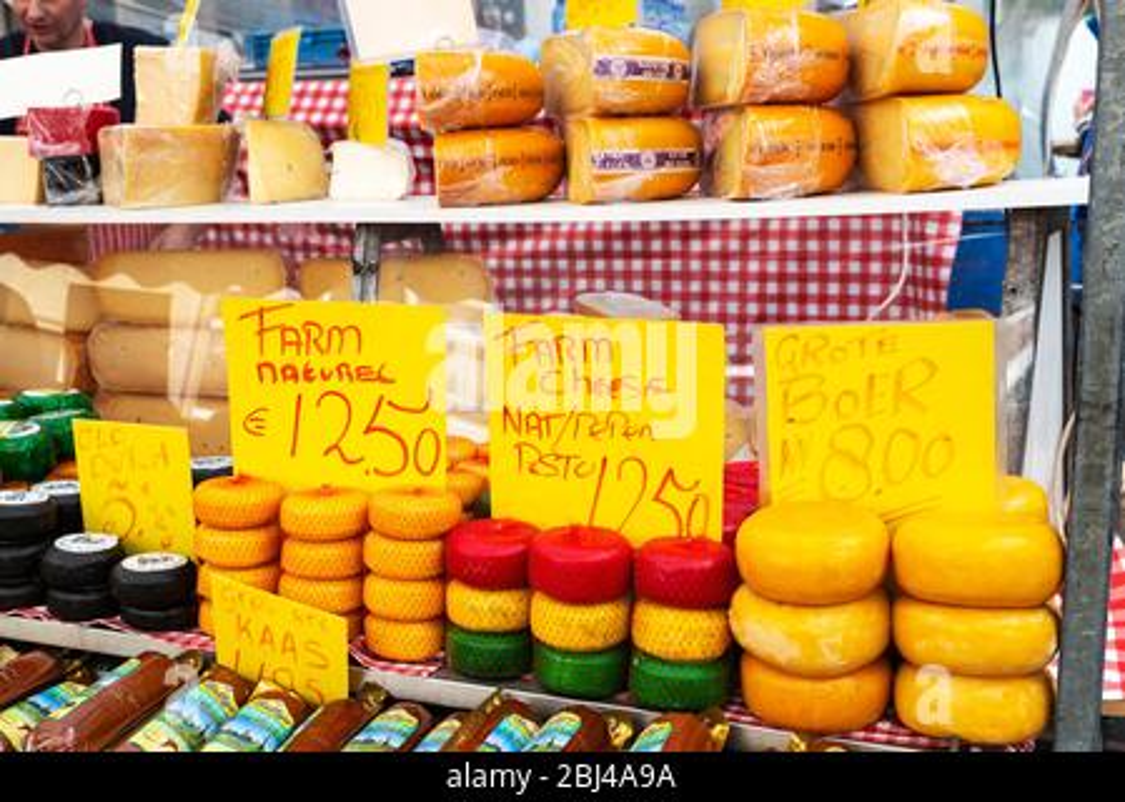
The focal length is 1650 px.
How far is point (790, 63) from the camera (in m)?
1.748
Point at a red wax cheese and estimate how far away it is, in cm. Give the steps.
Position in the image: (685, 572)
Edge pixels: (635, 567), (737, 577)
Size in pixels = sqrt((737 - 635)^2 + (577 - 567)^2) = 102 px
True size: about 10.4 cm
Distance = focal length * true size / size in pixels = 1650 * 10.4 / 102 = 168.2 cm
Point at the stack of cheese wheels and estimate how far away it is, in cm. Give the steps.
Position in the image: (978, 620)
Edge pixels: (965, 740), (1005, 479)
Size in pixels = sqrt((1005 - 965)^2 + (740 - 479)^2) = 264 px
True size: about 25.3 cm
Distance = focal length * true size / size in pixels = 1650 * 25.3 / 264 = 158.1 cm
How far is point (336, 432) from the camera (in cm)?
186.8
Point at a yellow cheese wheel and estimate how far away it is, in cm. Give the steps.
Position in the image: (978, 560)
Edge pixels: (893, 555), (1061, 565)
Size in pixels = sqrt((1061 - 893)^2 + (565 - 555)^2) = 168 px
True size: about 16.0 cm
Distance = focal length * true size / size in pixels = 1650 * 16.0 / 168 = 157.1 cm
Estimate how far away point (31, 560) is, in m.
1.969
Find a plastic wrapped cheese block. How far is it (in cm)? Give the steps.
Position in the image: (938, 141)
Edge pixels: (860, 146), (1018, 139)
Size in pixels = sqrt((1018 - 860)^2 + (146 - 139)^2) = 158 px
True size: about 16.4 cm
Distance = focal length * true size / size in pixels = 1650 * 16.4 / 158 = 171.3 cm
